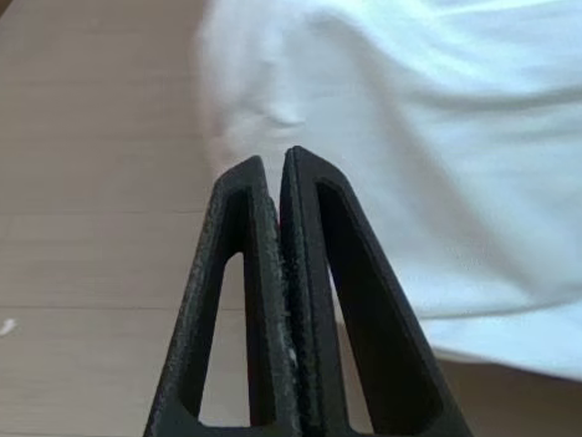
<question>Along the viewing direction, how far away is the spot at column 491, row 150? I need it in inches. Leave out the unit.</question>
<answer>19.2</answer>
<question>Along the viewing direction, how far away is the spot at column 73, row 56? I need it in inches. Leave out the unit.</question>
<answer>61.3</answer>
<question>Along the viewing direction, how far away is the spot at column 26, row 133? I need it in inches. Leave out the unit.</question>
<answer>53.2</answer>
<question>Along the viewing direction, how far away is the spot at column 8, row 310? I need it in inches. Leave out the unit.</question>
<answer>40.4</answer>
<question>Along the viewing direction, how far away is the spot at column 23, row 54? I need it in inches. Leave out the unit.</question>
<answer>62.2</answer>
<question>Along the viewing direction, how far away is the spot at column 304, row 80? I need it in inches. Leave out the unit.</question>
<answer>19.0</answer>
